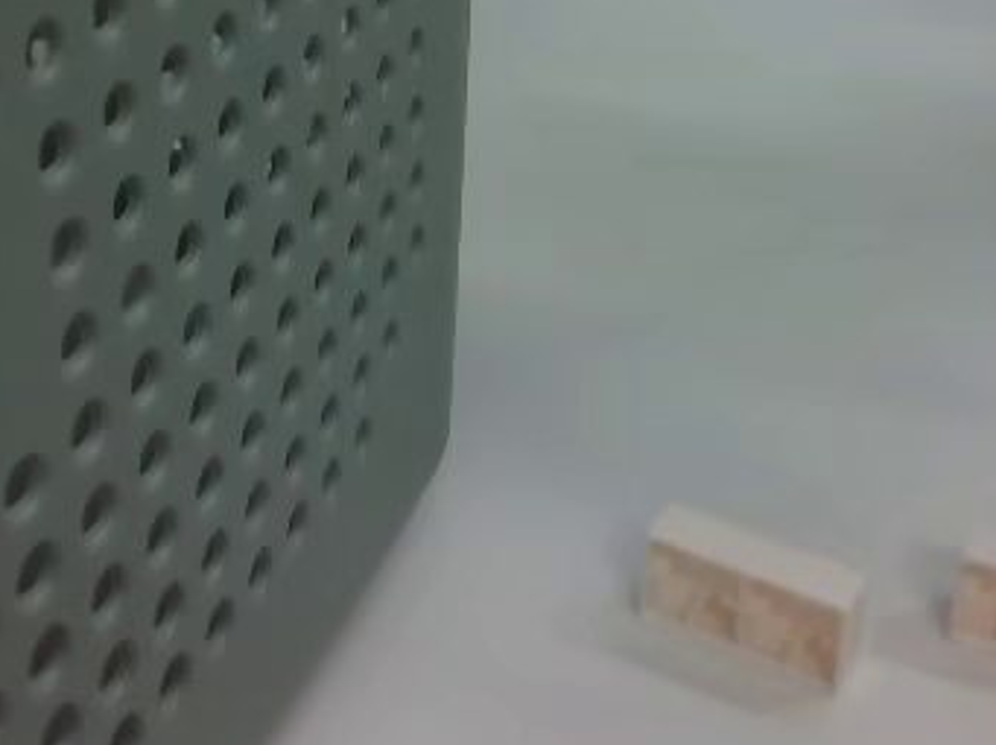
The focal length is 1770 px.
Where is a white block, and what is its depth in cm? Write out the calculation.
Position in the image: (728, 585)
Endpoints: (650, 555), (857, 635)
Apparent span = sqrt((857 - 650)^2 + (635 - 555)^2) = 222 px
Real span ≈ 3.1 cm
Distance = focal length * real span / apparent span = 1770 * 3.1 / 222 = 24.7 cm
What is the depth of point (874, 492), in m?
0.298
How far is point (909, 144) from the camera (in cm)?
41.6
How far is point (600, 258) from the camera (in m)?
0.368
